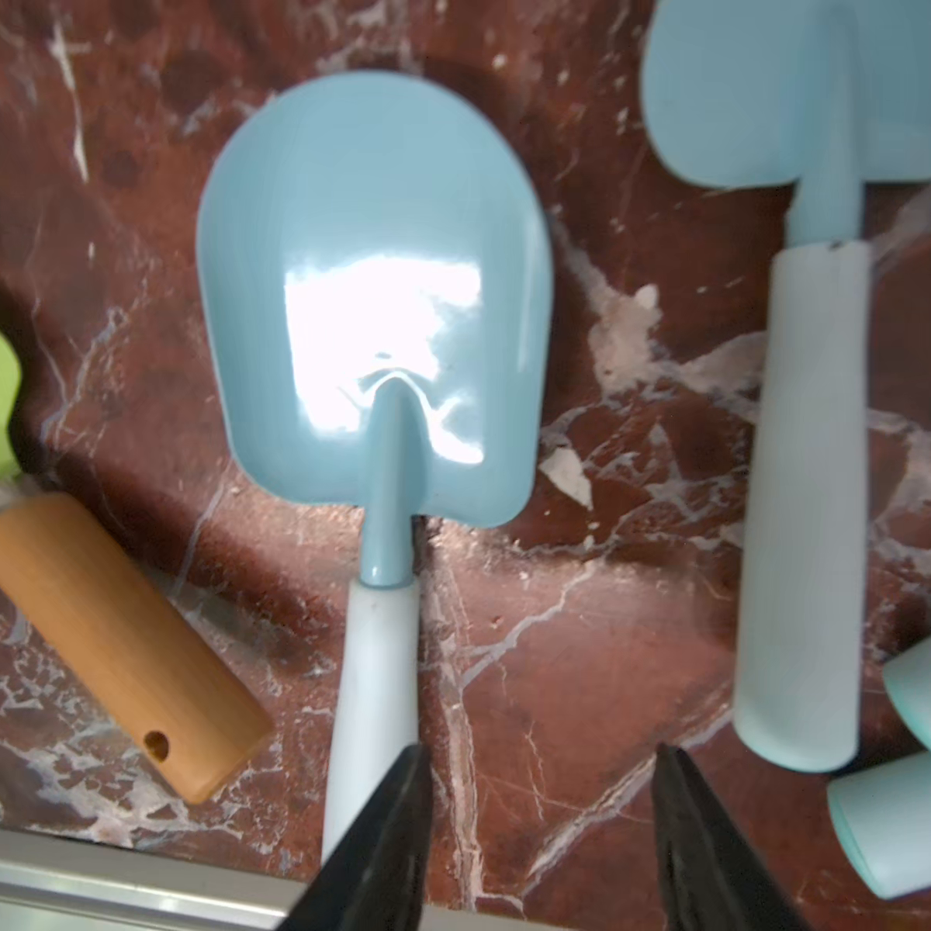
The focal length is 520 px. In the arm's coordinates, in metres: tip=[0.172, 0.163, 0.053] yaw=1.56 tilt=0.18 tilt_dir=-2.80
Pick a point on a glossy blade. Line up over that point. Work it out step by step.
Glossy blade: pixel (367, 264)
Spot straight below the gripper: (557, 609)
Offset right in the image ≈ -0.040 m
Offset up in the image ≈ 0.083 m
Image right, in the arm's axes = (cos(yaw), sin(yaw)) = (cos(1.56), sin(1.56)) = (0.011, 1.000)
Image up, in the arm's axes = (-sin(yaw), cos(yaw)) = (-1.000, 0.011)
Move = offset right × image right + offset up × image up = -0.040 × (0.011, 1.000) + 0.083 × (-1.000, 0.011) = (-0.083, -0.039) m
Goal = tip + move = (0.172, 0.163) + (-0.083, -0.039) = (0.089, 0.124) m
Length of the move = √((-0.083)² + (-0.039)²) = 0.092 m
Lined up before moving (within 0.02 m)? 0.092 ≥ 0.02, so no
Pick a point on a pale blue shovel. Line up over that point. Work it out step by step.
Pale blue shovel: pixel (386, 475)
Spot straight below the gripper: (557, 609)
Offset right in the image ≈ -0.040 m
Offset up in the image ≈ 0.039 m
Image right, in the arm's axes = (cos(yaw), sin(yaw)) = (cos(1.56), sin(1.56)) = (0.011, 1.000)
Image up, in the arm's axes = (-sin(yaw), cos(yaw)) = (-1.000, 0.011)
Move = offset right × image right + offset up × image up = -0.040 × (0.011, 1.000) + 0.039 × (-1.000, 0.011) = (-0.039, -0.040) m
Goal = tip + move = (0.172, 0.163) + (-0.039, -0.040) = (0.133, 0.123) m
Length of the move = √((-0.039)² + (-0.040)²) = 0.056 m
Lined up before moving (within 0.02 m)? 0.056 ≥ 0.02, so no
